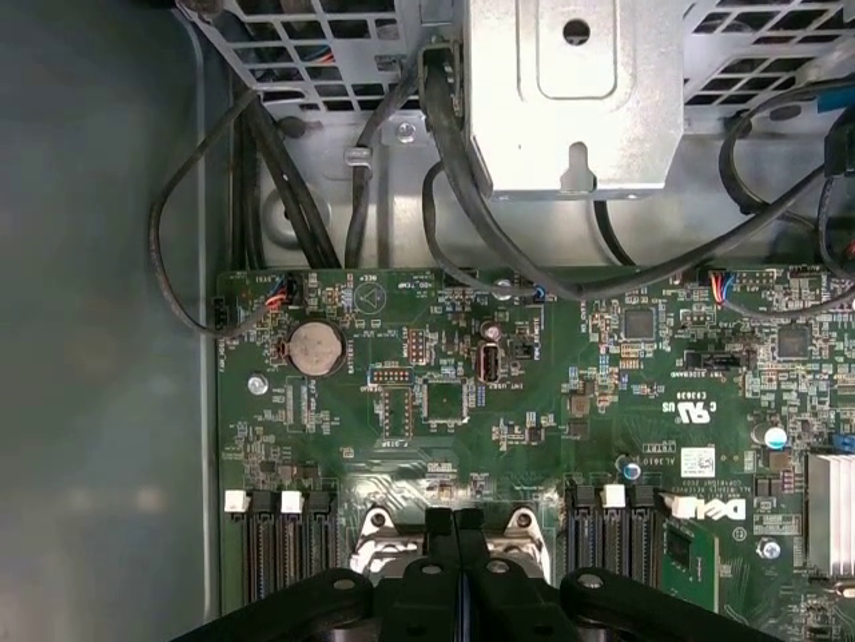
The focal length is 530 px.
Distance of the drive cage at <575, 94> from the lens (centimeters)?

11.9 cm

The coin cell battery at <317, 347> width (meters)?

0.021 m

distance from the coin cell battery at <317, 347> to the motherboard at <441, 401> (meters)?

0.051 m

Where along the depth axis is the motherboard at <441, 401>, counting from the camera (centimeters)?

20.3 cm

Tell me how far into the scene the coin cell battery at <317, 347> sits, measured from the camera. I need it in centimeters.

19.8 cm

